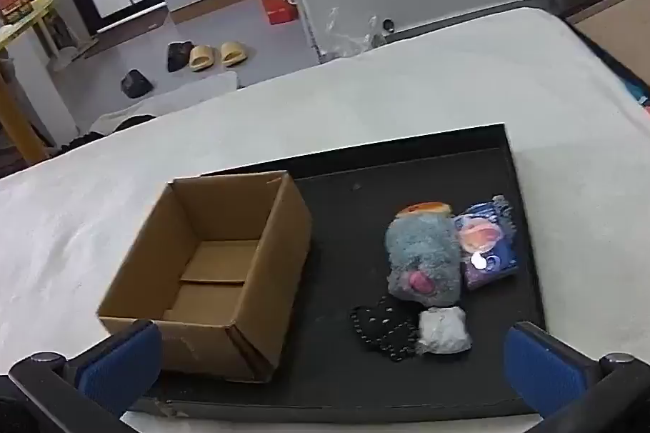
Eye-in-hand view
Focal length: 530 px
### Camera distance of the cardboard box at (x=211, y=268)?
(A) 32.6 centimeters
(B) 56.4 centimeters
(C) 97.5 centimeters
B

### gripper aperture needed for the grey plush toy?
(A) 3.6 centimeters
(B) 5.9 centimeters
B

